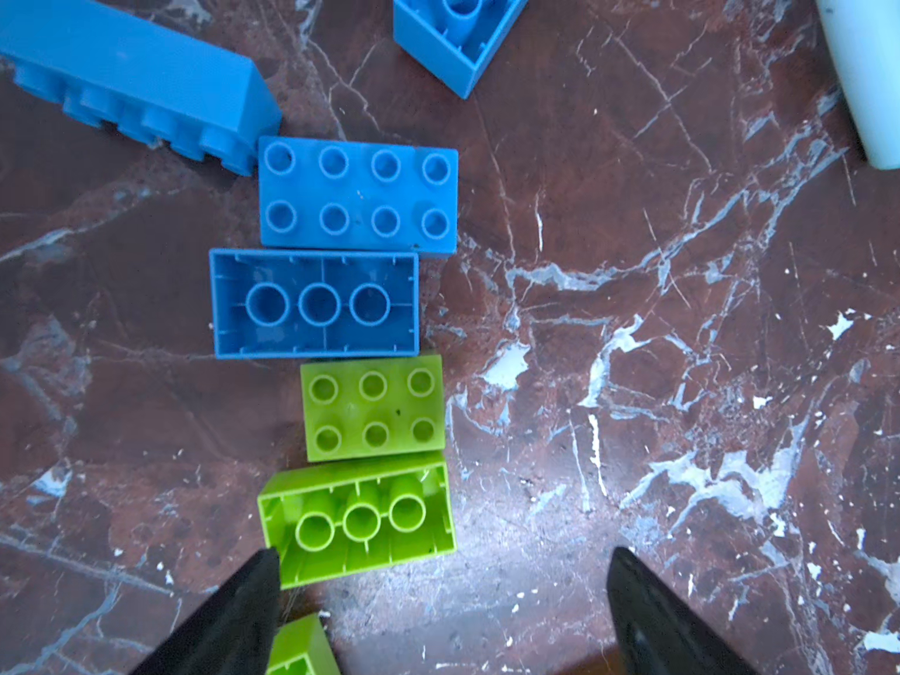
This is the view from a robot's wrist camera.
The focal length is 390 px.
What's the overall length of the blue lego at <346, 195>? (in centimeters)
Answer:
6.2 centimeters
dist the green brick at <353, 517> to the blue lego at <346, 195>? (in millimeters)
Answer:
104 millimeters
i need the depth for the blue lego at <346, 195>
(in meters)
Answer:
0.127 meters
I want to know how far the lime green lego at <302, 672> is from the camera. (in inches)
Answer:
5.8 inches
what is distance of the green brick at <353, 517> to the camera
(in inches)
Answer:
5.6 inches
